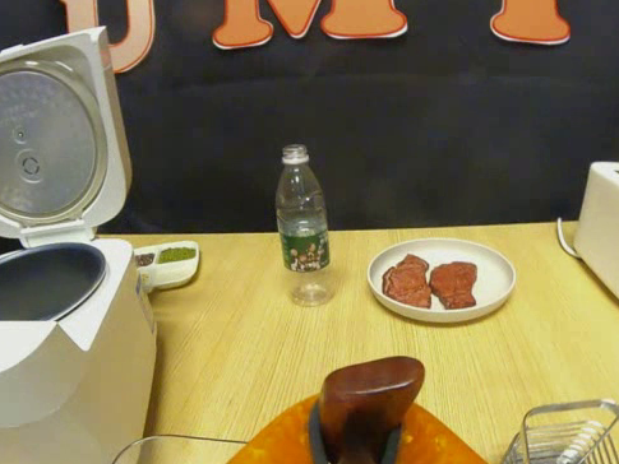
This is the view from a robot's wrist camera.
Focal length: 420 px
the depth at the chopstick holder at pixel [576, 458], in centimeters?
22.3 cm
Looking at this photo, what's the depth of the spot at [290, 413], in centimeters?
12.2 cm
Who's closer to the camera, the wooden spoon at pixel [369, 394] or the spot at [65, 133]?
the wooden spoon at pixel [369, 394]
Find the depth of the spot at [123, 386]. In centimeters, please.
29.4 cm
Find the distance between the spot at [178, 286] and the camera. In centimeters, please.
61.6 cm
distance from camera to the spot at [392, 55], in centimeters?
65.2 cm
